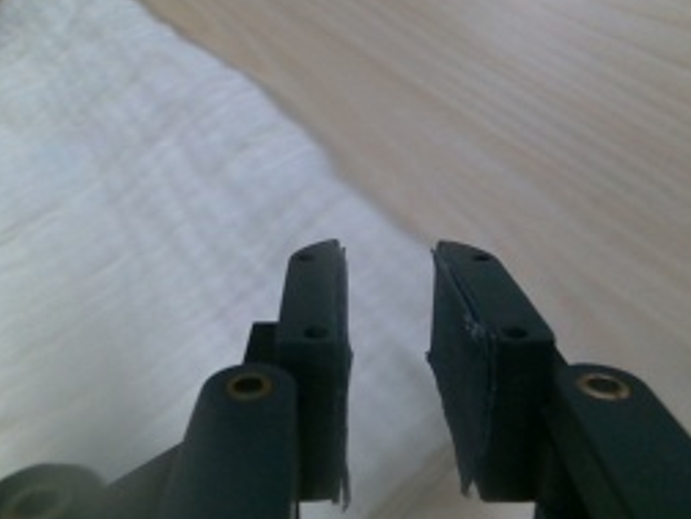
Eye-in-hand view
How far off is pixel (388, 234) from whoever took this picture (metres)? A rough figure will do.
0.18
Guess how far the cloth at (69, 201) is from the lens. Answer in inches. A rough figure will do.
8
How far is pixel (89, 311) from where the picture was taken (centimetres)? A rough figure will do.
18
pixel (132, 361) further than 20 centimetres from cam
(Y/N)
N
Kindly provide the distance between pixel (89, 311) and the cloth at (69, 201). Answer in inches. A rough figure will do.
2
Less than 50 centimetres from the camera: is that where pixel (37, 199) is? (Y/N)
Y
